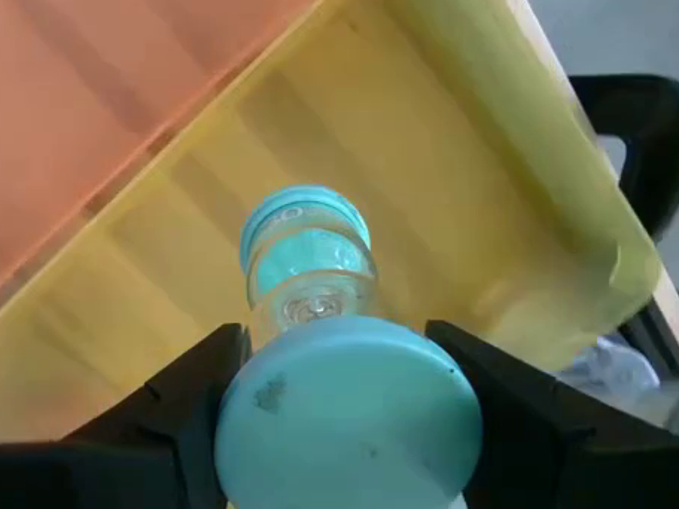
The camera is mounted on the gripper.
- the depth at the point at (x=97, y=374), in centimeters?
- 24.7cm or so.
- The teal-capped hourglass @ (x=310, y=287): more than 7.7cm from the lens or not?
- yep
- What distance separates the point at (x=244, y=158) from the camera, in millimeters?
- The depth is 229mm.
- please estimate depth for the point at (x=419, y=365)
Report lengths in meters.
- Depth: 0.072m.
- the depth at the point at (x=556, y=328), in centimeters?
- Around 24.0cm.
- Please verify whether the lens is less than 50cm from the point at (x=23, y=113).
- yep
